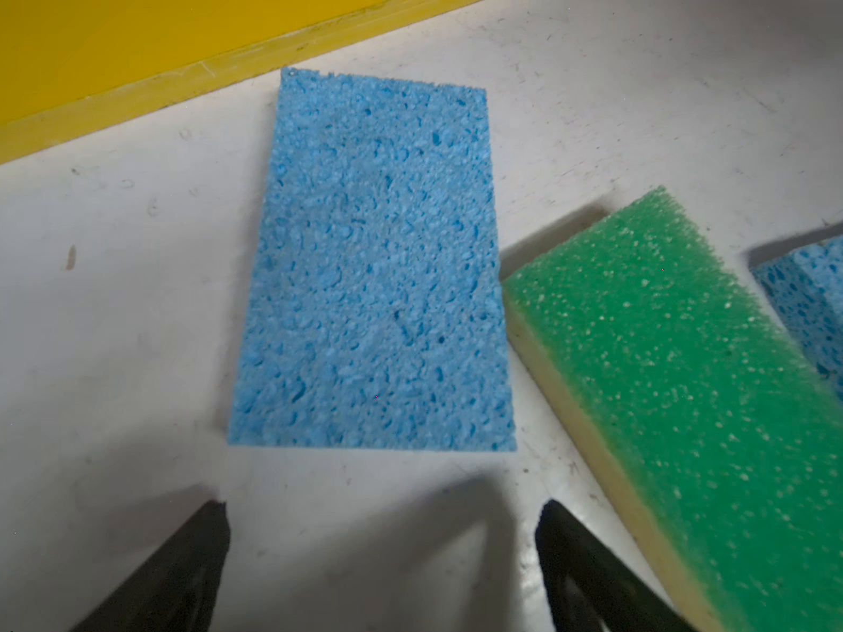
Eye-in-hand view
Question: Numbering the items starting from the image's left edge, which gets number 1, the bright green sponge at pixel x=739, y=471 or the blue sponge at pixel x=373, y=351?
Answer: the blue sponge

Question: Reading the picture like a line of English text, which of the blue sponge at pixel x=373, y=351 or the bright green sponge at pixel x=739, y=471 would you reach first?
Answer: the blue sponge

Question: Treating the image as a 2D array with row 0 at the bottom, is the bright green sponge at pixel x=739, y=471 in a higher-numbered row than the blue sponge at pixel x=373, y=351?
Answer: no

